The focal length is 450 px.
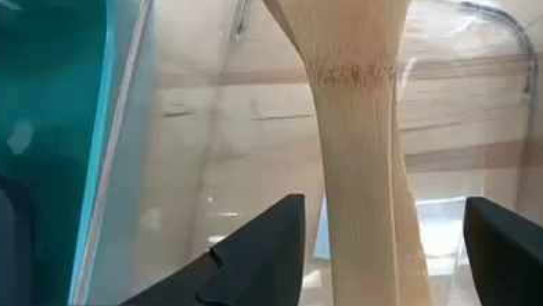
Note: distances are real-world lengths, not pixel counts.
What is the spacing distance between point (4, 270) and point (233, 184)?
0.282ft

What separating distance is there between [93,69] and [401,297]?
15.8 centimetres

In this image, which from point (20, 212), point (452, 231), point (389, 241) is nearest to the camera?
point (389, 241)

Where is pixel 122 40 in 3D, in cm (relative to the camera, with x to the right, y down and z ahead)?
(-4.3, -3.3, 13.8)

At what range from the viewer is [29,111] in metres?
0.21

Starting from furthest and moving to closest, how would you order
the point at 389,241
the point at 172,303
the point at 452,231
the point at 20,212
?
the point at 452,231
the point at 20,212
the point at 389,241
the point at 172,303

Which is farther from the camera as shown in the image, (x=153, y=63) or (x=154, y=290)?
(x=153, y=63)

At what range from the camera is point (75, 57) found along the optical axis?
207 mm

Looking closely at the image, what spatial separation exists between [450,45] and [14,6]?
0.637 feet

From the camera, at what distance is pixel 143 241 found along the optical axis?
20.7cm

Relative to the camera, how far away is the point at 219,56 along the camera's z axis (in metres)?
0.21

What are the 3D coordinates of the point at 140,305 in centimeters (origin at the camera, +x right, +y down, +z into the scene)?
(-1.6, 2.0, 6.2)

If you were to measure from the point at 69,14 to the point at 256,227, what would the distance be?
163mm

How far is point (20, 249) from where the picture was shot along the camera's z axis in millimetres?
170

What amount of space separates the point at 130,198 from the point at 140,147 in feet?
0.07

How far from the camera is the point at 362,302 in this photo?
0.453 ft

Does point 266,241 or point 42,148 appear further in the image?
point 42,148

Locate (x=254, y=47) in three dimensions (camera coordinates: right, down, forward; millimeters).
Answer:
(-7, -48, 207)

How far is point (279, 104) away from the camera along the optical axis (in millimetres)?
206

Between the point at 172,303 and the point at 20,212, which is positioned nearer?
the point at 172,303

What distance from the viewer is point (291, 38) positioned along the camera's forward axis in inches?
4.40

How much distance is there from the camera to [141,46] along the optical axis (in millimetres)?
208
